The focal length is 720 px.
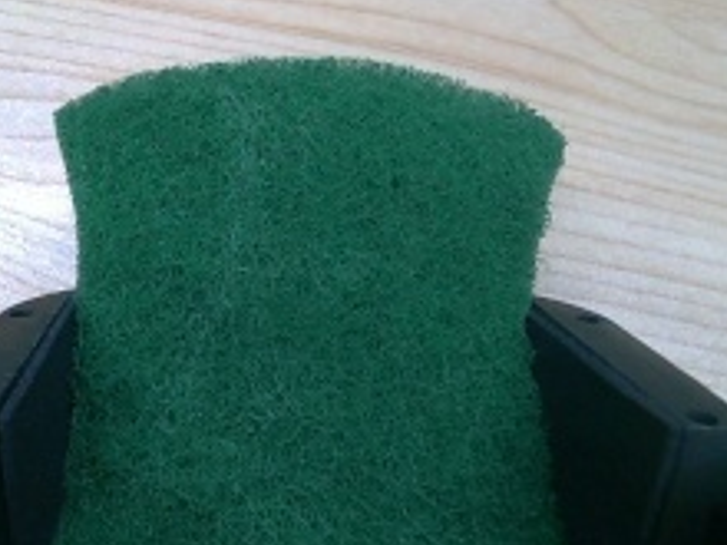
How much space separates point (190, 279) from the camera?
0.085 metres

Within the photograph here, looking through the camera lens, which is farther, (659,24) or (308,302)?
(659,24)

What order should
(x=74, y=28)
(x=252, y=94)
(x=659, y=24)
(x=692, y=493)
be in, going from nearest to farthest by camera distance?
(x=692, y=493)
(x=252, y=94)
(x=74, y=28)
(x=659, y=24)

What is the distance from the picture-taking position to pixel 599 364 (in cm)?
8.2

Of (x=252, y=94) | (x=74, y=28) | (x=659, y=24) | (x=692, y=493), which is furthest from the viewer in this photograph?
(x=659, y=24)

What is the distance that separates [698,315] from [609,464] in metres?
0.068

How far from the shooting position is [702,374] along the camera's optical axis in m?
0.132

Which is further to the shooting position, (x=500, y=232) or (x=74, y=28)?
(x=74, y=28)

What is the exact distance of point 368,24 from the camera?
0.156m

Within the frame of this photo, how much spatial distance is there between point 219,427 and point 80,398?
0.061 feet

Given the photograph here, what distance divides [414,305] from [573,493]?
2.7 centimetres

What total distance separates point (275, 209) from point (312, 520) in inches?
1.45

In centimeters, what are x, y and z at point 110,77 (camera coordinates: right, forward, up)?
(-5.1, 14.2, 4.0)

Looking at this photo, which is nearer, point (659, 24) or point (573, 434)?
point (573, 434)

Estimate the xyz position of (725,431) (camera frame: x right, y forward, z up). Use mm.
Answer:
(32, 71, -15)

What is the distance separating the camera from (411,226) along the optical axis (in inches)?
3.58

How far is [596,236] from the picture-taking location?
0.463 ft

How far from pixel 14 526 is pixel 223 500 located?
2.2 centimetres

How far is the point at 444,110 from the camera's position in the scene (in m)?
0.097

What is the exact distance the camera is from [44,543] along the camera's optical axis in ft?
0.235

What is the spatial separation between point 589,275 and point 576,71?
0.151ft

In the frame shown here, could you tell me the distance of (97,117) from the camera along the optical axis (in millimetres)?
93

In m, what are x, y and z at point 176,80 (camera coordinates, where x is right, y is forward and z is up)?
(-0.025, 0.093, 0.025)
